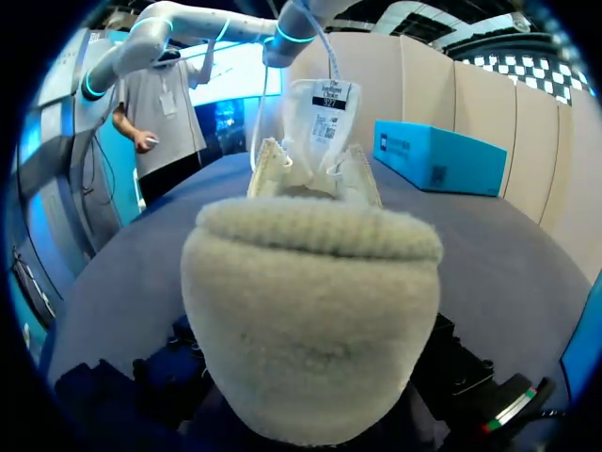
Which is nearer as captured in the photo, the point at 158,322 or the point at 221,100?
the point at 158,322

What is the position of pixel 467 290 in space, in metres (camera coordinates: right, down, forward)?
(0.151, 0.058, 0.147)

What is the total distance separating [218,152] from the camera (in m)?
1.837

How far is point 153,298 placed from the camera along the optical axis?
5.69 inches

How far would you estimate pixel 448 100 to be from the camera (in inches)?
54.88

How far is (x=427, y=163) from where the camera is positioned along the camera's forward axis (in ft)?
1.139

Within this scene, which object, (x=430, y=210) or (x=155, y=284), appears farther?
(x=430, y=210)

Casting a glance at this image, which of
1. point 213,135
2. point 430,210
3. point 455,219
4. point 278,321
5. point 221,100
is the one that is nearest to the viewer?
point 278,321

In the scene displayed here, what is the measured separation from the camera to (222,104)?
1536 mm

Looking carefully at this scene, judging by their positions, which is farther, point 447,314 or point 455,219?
point 455,219

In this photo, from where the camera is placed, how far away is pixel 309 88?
0.145 metres

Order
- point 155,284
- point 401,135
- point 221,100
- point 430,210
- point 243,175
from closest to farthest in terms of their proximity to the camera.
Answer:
point 155,284 → point 430,210 → point 401,135 → point 243,175 → point 221,100

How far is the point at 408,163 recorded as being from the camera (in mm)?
419

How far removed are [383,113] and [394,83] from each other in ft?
1.101

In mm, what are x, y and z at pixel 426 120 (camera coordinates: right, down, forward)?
(1103, -1097, 1499)

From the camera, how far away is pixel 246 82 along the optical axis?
1353 mm

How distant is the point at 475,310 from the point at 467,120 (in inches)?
94.02

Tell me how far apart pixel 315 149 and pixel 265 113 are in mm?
1901

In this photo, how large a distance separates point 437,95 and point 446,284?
2176 mm

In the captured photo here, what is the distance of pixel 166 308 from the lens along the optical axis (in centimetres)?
13.7

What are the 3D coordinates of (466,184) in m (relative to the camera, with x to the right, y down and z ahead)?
(0.362, -0.113, 0.363)

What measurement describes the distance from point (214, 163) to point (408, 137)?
71.2cm

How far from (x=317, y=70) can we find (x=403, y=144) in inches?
64.92
